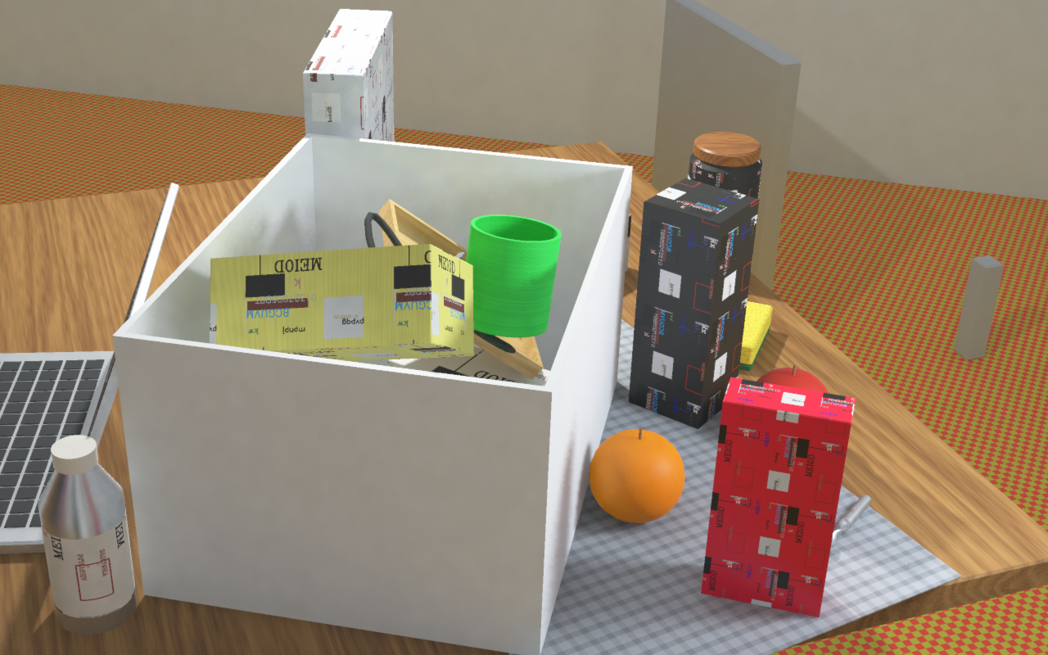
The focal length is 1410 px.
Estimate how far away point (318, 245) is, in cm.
134.0
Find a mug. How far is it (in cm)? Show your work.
Position in the image: (512, 274)
Endpoints: (472, 270), (553, 283)
Span in pixels = sqrt((553 - 472)^2 + (283 - 270)^2) = 82 px
Actual span: about 6.3 cm
Depth = focal length * actual span / span in pixels = 1410 * 6.3 / 82 = 108.3 cm
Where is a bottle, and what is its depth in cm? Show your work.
Position in the image: (86, 540)
Endpoints: (72, 435), (99, 633)
Span in pixels = sqrt((99 - 72)^2 + (633 - 435)^2) = 200 px
Actual span: about 14.9 cm
Depth = focal length * actual span / span in pixels = 1410 * 14.9 / 200 = 105.0 cm
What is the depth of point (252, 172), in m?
3.865
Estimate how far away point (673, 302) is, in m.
1.242
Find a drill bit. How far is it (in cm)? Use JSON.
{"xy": [851, 517], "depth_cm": 115.1}
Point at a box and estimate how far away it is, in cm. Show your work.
Position in the image: (345, 303)
Endpoints: (210, 310), (472, 299)
Span in pixels = sqrt((472 - 210)^2 + (310 - 299)^2) = 262 px
Actual span: about 19.0 cm
Depth = focal length * actual span / span in pixels = 1410 * 19.0 / 262 = 102.3 cm
